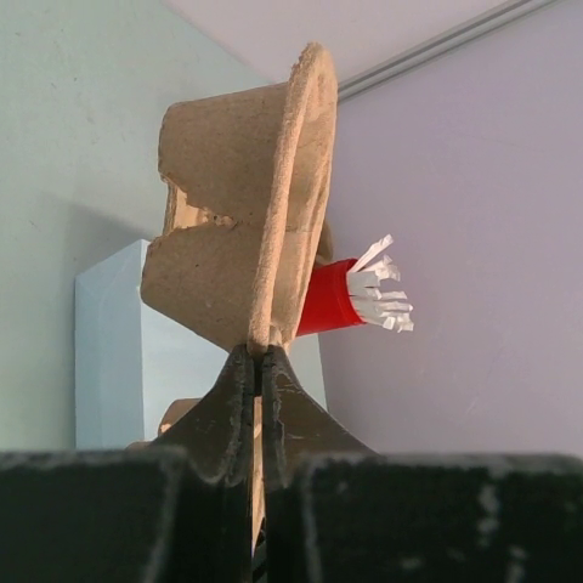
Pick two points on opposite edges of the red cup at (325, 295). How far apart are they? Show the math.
Physical span ≈ 10.0 cm
Edges: (322, 267), (330, 330)
Span in pixels = √((330 − 322)² + (330 − 267)²) = 64 px
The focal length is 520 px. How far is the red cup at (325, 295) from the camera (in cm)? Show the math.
Distance = focal length × physical span / span in pixels = 520 × 10.0 / 64 = 81.2 cm
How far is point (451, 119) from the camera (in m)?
0.96
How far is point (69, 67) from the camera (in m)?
0.64
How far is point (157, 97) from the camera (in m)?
0.76
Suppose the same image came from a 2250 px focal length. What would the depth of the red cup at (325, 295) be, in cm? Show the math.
Distance = focal length × physical span / span in pixels = 2250 × 10.0 / 64 = 351.6 cm
